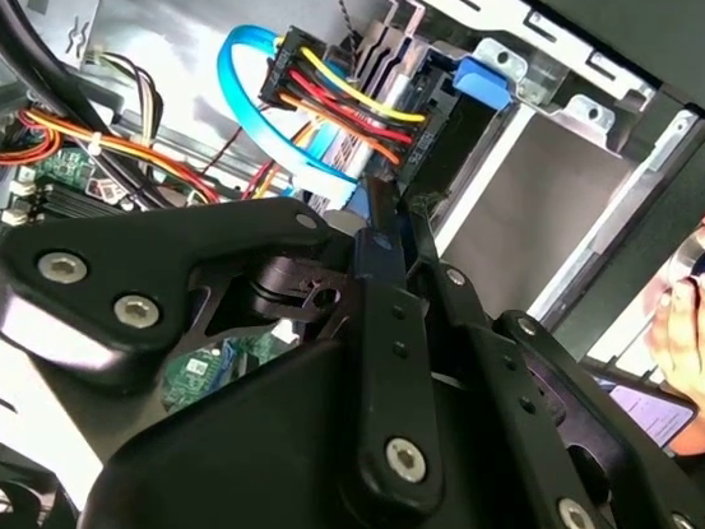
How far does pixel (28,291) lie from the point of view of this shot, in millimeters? about 64 millimeters
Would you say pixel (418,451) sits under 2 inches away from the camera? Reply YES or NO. NO
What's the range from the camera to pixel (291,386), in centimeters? about 7.6 centimeters
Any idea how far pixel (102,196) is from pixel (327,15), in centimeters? about 16.7 centimeters
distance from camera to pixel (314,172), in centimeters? about 15.6 centimeters
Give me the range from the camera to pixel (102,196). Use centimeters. about 29.3 centimeters
